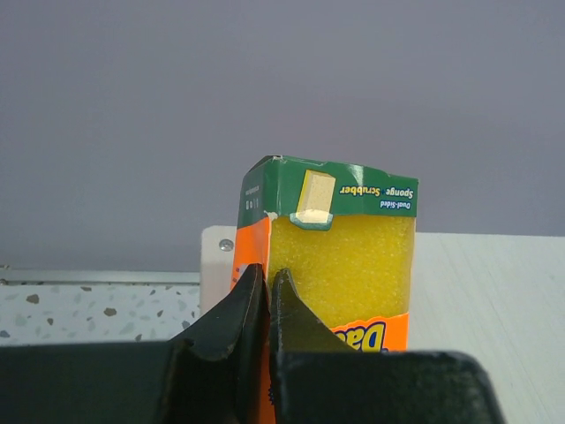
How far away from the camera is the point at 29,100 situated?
32.4 cm

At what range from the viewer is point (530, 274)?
357mm

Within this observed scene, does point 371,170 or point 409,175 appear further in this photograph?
point 409,175

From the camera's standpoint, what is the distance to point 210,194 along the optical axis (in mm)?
479

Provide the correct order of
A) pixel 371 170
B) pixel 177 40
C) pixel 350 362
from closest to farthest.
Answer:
pixel 350 362, pixel 371 170, pixel 177 40

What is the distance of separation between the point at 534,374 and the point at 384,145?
28.4 centimetres

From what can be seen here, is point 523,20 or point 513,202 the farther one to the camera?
point 513,202

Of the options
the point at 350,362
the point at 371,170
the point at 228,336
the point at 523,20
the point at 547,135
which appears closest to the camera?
the point at 350,362

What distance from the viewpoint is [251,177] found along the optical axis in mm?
148

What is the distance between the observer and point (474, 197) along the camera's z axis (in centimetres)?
56.4

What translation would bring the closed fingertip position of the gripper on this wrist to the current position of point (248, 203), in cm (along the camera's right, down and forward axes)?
(-0.9, -2.9, 0.2)

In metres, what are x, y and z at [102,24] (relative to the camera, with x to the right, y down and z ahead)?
(-0.156, -0.160, 0.286)

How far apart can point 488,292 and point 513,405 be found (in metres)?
0.098

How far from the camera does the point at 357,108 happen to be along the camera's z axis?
1.275 feet

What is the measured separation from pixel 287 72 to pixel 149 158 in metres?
0.190

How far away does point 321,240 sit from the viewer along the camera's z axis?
14.0 cm

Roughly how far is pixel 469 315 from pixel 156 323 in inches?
18.39

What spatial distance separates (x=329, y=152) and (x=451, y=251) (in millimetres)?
185

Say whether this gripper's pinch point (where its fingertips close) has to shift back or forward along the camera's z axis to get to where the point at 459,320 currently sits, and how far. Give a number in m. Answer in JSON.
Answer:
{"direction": "forward", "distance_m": 0.151}

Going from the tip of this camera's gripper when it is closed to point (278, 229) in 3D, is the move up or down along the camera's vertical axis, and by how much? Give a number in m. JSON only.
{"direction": "up", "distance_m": 0.019}

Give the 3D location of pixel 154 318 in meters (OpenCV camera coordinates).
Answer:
(-0.222, 0.172, 0.569)

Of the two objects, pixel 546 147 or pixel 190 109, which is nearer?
pixel 190 109

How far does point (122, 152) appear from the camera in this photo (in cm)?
39.2

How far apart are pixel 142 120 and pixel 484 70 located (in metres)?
0.373

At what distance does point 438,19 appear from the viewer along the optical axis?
32.2 centimetres

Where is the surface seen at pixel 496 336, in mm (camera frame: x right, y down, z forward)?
(183, 106, 298)

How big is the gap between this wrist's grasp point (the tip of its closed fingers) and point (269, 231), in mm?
25
